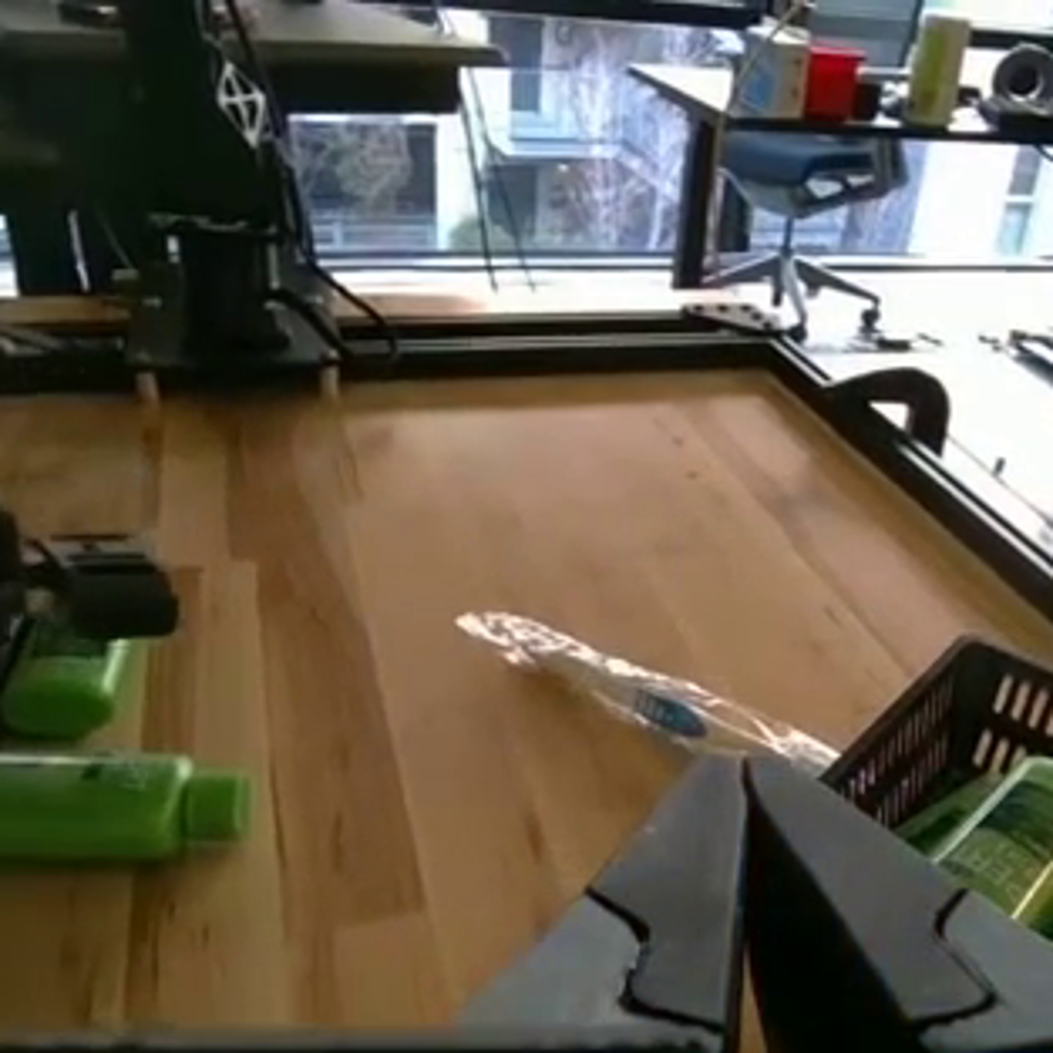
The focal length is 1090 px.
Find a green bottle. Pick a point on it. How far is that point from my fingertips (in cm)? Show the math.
Where the fingertips would meet: at (757, 788), depth ≈ 10.9 cm
Green bottle: at (72, 671), depth ≈ 39.0 cm
Ahead = object depth - fingertip depth = 39.0 - 10.9 = 28.1 cm
Right of the fingertips ≈ -21.9 cm
Down from the fingertips ≈ 0.6 cm
Total distance = sqrt(ahead^2 + right^2 + down^2) = sqrt(28.1^2 + (-21.9)^2 + 0.6^2) = 35.6 cm
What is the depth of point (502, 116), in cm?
340.3
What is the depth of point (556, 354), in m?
0.747
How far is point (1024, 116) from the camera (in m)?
2.540
